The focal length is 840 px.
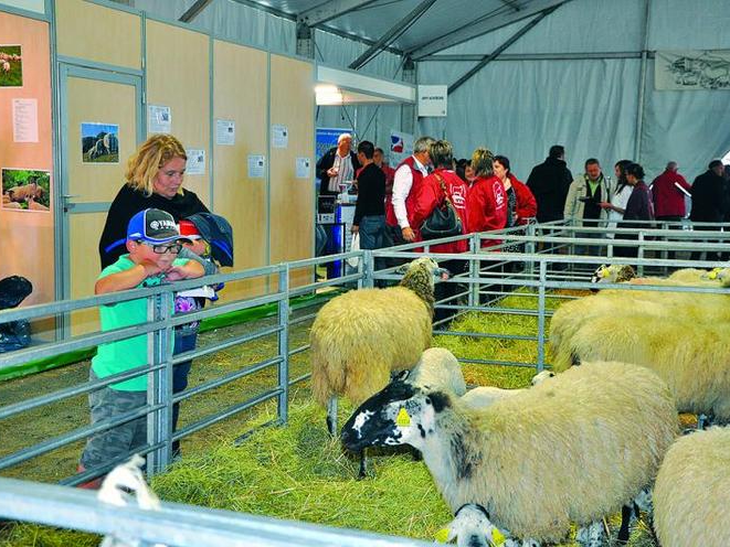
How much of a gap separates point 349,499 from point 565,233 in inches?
332

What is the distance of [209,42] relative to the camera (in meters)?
8.61

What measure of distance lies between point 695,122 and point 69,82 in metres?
13.4

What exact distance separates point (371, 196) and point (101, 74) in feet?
11.6

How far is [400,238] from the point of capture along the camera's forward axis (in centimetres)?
814

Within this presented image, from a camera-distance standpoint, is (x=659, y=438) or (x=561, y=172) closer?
(x=659, y=438)

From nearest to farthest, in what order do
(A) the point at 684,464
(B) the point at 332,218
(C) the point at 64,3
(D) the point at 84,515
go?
(D) the point at 84,515
(A) the point at 684,464
(C) the point at 64,3
(B) the point at 332,218

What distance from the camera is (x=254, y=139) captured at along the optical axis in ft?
30.9

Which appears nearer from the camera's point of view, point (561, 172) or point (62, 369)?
point (62, 369)

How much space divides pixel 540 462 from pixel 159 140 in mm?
2395

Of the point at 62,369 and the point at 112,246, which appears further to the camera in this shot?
the point at 62,369

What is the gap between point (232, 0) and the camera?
40.4 feet

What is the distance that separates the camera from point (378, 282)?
769 centimetres

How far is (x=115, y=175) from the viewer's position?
7368 millimetres

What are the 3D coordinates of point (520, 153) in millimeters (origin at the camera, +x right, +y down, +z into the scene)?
(3428, -2637, 18400)

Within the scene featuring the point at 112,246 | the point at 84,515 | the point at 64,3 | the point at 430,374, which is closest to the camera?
the point at 84,515

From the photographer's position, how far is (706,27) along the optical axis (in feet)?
54.3

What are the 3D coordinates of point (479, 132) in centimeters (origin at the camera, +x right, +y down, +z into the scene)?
(256, -314, 1864)

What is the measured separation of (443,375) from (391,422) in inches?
71.9

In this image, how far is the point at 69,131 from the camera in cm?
685

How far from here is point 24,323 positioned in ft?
22.6

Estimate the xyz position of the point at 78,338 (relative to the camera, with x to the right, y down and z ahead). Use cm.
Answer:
(-108, 24, 319)

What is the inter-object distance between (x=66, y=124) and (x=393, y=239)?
10.7 ft
